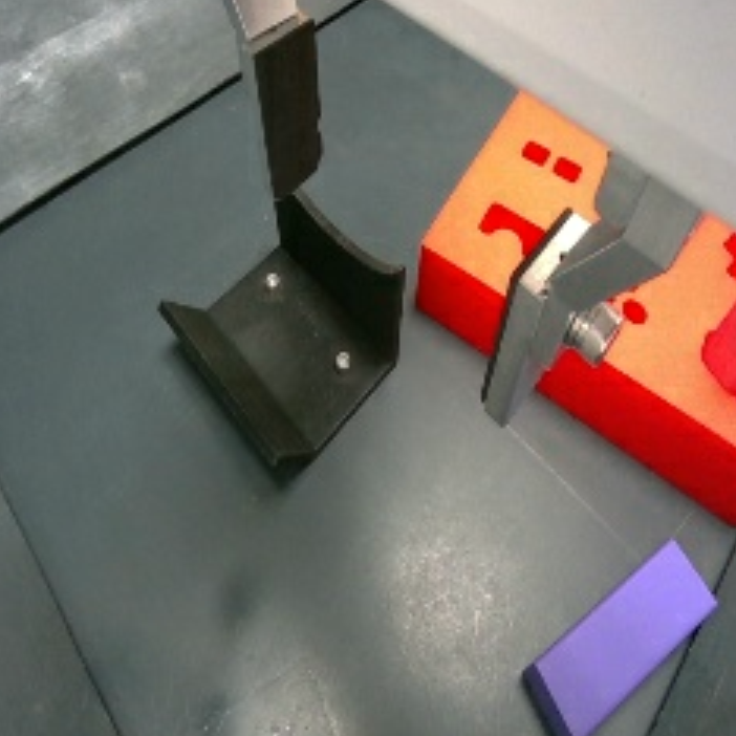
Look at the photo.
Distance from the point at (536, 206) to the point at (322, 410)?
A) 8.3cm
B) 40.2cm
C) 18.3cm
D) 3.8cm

C) 18.3cm

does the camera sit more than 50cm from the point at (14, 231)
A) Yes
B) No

B) No

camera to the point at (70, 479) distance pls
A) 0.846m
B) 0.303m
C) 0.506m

B) 0.303m

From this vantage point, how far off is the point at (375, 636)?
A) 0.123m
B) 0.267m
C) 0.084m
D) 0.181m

B) 0.267m

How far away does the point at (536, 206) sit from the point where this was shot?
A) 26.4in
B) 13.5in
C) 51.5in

B) 13.5in

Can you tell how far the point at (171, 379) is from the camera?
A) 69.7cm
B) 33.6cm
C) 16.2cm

B) 33.6cm

